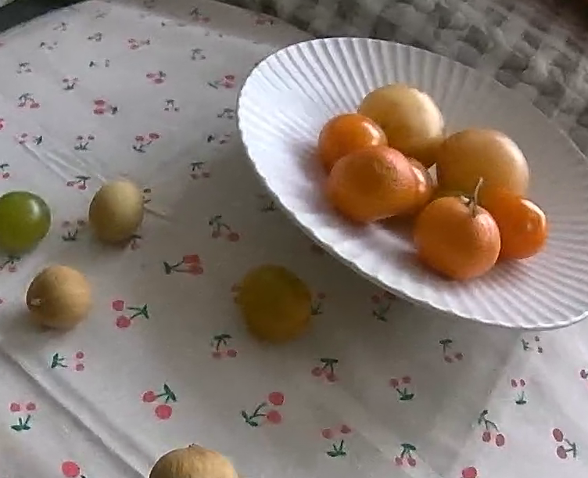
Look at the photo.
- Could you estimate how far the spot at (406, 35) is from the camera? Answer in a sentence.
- The range from the camera to the spot at (406, 35) is 38.6 cm.
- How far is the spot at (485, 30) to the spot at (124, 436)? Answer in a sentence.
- Measured in 3D, the distance from the spot at (485, 30) to the spot at (124, 436) is 34.7 cm.
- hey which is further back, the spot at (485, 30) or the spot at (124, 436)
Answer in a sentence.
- Of the two, the spot at (485, 30) and the spot at (124, 436), the farther is the spot at (485, 30).
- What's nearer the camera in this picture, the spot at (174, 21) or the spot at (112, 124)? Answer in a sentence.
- From the camera's viewpoint, the closer of the spot at (174, 21) and the spot at (112, 124) is the spot at (112, 124).
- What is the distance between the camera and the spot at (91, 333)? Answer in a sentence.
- The camera sees the spot at (91, 333) at a depth of 22.3 cm.
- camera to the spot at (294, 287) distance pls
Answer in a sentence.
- From the viewpoint of this photo, the spot at (294, 287) is 23.4 cm away.
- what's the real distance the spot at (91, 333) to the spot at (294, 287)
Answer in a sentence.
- The distance of the spot at (91, 333) from the spot at (294, 287) is about 8.5 cm.
